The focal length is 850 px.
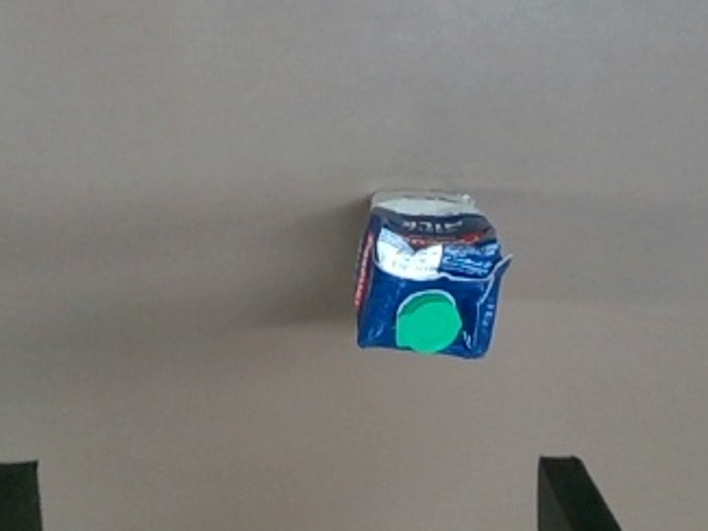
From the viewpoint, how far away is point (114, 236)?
25.09 inches

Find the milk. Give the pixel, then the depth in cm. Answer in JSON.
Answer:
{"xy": [428, 281], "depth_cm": 43.2}

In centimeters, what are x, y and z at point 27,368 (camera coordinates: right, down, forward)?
(-25.3, 7.9, 66.2)

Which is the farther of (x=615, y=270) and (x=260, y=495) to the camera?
(x=260, y=495)

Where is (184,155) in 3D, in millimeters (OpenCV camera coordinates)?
(-127, -82, 622)

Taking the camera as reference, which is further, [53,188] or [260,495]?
[260,495]

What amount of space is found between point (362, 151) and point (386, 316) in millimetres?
210

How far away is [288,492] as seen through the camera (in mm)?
679

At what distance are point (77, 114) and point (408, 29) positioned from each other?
0.254m

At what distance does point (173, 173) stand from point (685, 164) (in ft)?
1.240

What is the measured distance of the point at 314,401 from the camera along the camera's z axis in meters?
0.662

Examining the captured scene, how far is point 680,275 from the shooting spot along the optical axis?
0.633 m

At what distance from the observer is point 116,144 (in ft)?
2.040

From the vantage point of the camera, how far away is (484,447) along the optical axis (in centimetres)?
66.7

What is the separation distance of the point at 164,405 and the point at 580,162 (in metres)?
0.366

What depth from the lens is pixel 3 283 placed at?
0.648 metres

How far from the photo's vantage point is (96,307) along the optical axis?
650 millimetres
